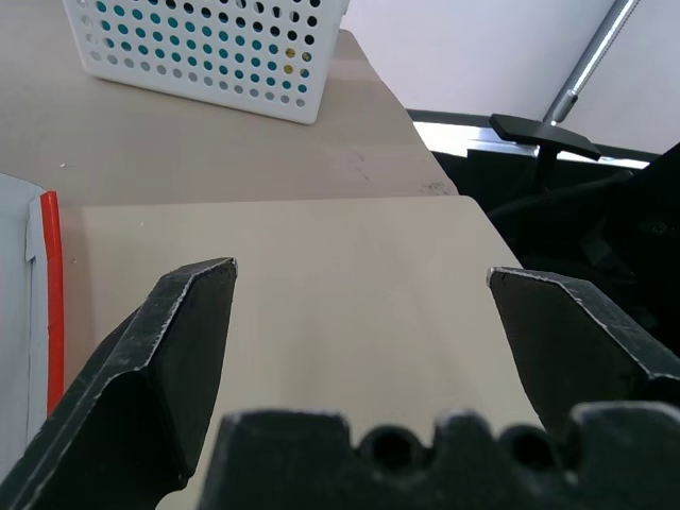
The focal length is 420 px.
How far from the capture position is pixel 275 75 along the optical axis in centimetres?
35.7

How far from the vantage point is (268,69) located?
1.155 ft

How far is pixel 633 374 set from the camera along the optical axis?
2.33 inches

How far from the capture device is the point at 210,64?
13.86 inches

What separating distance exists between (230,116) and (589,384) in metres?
0.376

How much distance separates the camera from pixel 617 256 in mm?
849

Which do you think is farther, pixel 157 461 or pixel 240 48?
pixel 240 48

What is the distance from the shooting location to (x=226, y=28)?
330 millimetres

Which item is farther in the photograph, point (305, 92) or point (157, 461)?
point (305, 92)

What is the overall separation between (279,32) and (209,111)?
0.098m

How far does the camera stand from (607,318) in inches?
2.61

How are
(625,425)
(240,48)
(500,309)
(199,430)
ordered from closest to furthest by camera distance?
(625,425) → (199,430) → (500,309) → (240,48)

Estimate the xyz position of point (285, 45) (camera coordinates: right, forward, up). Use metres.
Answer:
(-0.041, 0.340, 0.170)

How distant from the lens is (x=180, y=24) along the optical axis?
0.329m

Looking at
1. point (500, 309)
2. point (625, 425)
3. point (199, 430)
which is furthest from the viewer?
point (500, 309)

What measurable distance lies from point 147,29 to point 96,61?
57mm

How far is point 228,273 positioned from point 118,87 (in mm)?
374

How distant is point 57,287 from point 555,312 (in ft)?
0.648

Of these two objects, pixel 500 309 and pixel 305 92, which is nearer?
pixel 500 309

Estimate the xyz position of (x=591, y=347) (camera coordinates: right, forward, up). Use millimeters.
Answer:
(41, 67, -15)

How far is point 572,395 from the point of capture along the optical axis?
0.071 m

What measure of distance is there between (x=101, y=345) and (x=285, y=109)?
0.347m

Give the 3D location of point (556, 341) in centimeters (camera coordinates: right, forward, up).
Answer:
(4.0, 7.5, -1.6)
